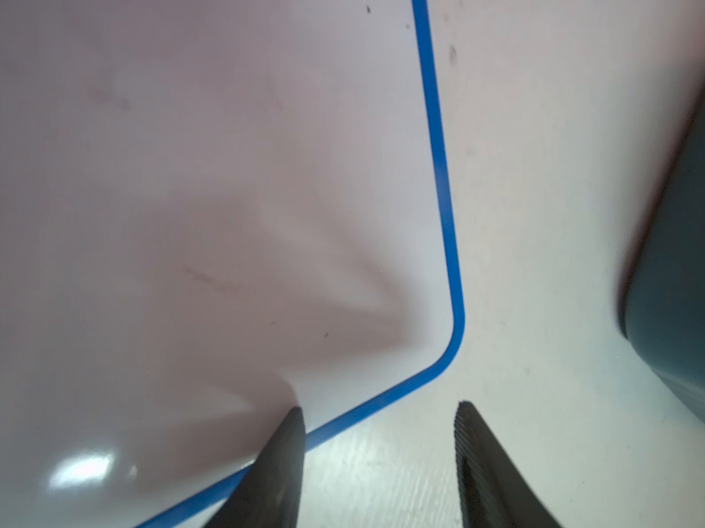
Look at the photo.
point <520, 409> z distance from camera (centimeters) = 15.0
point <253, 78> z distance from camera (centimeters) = 8.2
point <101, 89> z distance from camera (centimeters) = 7.0
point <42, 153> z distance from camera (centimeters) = 6.8
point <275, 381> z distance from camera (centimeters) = 9.7
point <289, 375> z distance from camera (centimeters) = 9.9
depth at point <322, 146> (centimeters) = 9.1
